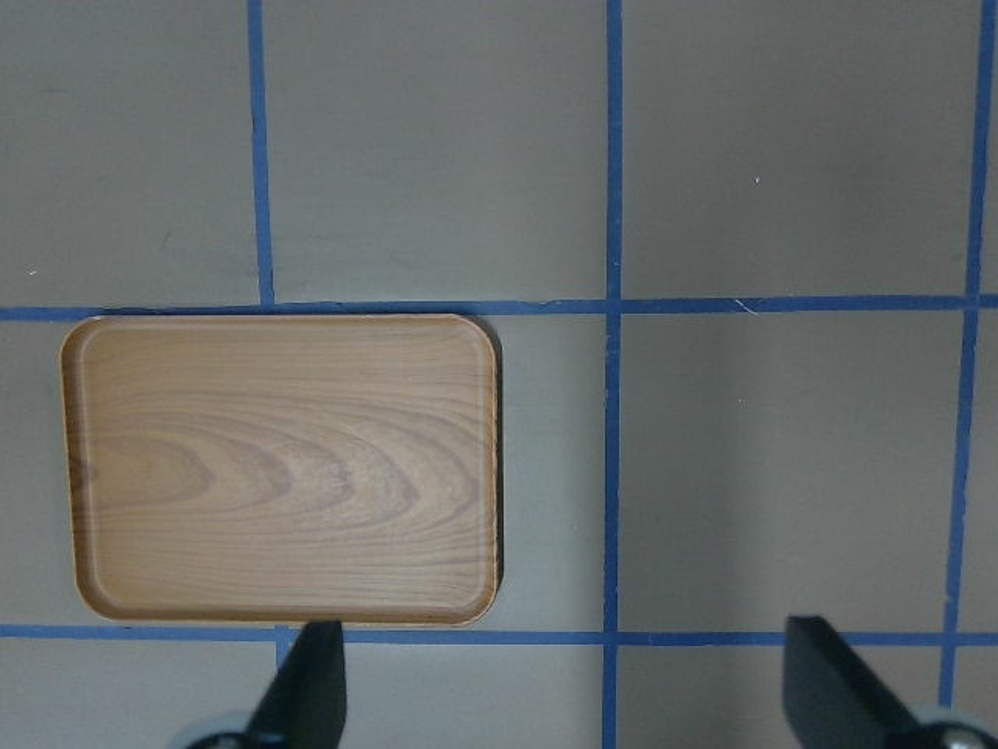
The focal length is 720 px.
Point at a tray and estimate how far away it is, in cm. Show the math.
Location: (286, 467)
Endpoints: (69, 469), (496, 469)
Apparent size = 496 - 69 = 427 px
Actual size ≈ 31.4 cm
Distance = focal length · actual size / apparent size = 720 · 31.4 / 427 = 52.9 cm
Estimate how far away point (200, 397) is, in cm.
52.1
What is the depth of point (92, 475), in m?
0.530
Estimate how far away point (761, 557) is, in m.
0.516
